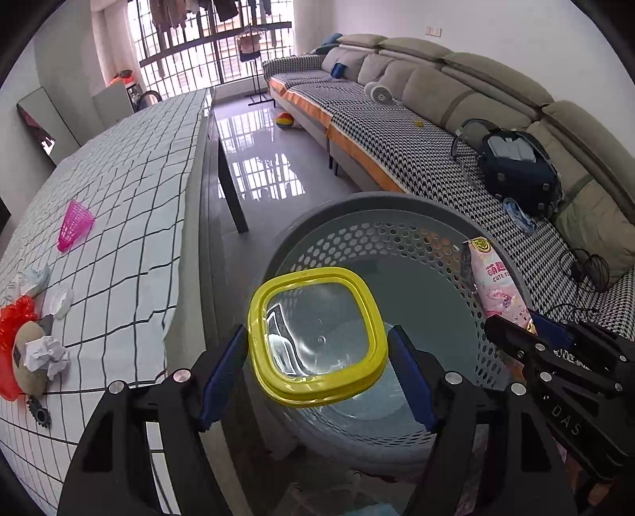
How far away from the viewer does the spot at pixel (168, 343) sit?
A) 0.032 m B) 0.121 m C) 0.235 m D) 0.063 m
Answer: B
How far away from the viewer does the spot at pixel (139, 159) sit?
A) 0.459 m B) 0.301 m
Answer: B
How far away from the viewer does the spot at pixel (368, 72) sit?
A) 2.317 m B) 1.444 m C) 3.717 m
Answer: B
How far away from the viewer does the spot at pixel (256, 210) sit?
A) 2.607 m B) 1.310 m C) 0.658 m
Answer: B
